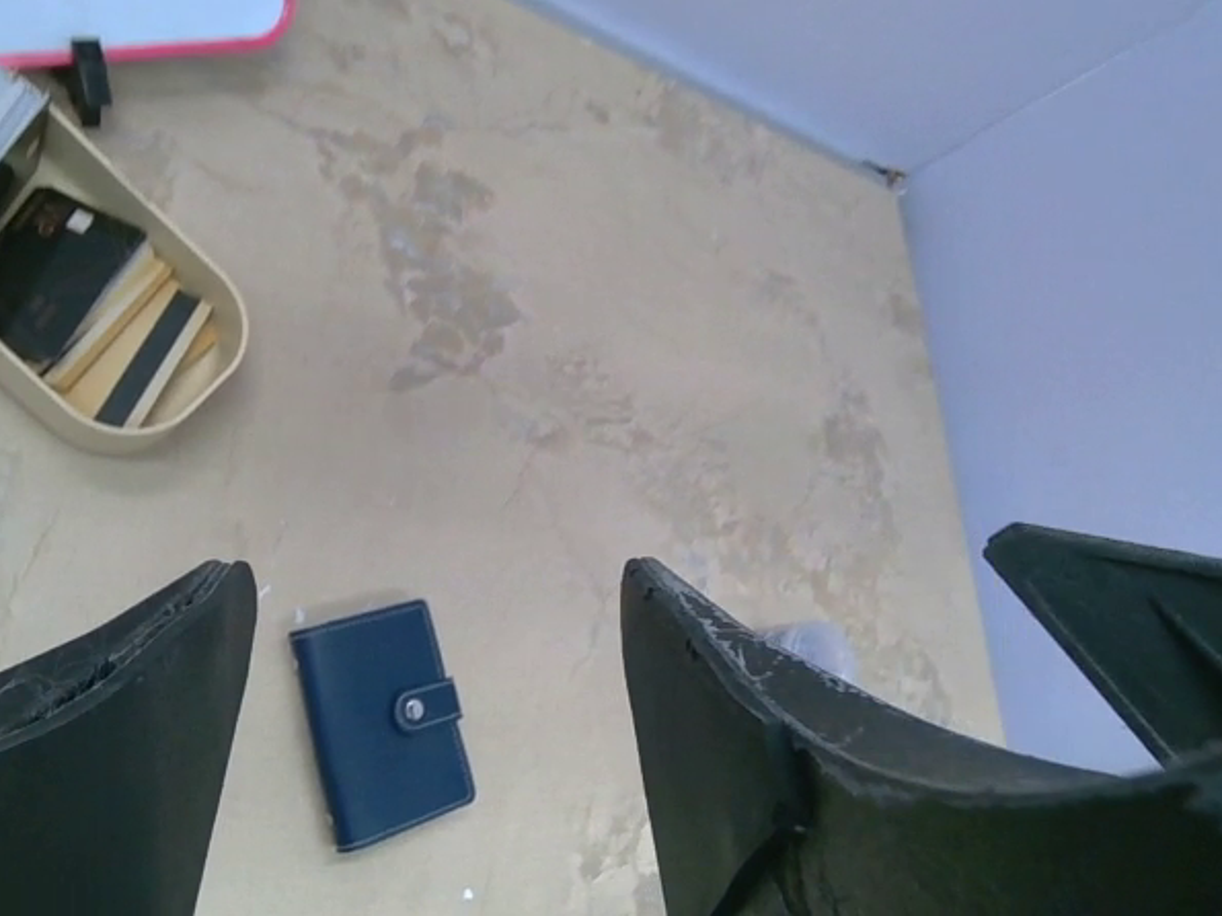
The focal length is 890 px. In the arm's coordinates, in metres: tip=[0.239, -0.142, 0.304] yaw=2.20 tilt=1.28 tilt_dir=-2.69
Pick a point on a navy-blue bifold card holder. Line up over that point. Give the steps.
Navy-blue bifold card holder: pixel (380, 691)
Where the gripper would land: (106, 711)
Offset right in the picture ≈ 0.123 m
Offset up in the picture ≈ 0.016 m
Picture right, in the arm's axes = (cos(yaw), sin(yaw)) = (cos(2.20), sin(2.20)) = (-0.589, 0.808)
Picture up, in the arm's axes = (-sin(yaw), cos(yaw)) = (-0.808, -0.589)
Move = offset right × picture right + offset up × picture up = 0.123 × (-0.589, 0.808) + 0.016 × (-0.808, -0.589) = (-0.085, 0.090) m
Goal = tip + move = (0.239, -0.142) + (-0.085, 0.090) = (0.154, -0.052) m
Distance to move = √((-0.085)² + 0.090²) = 0.124 m
Lined up before the move (within 0.02 m)? 0.124 ≥ 0.02, so no
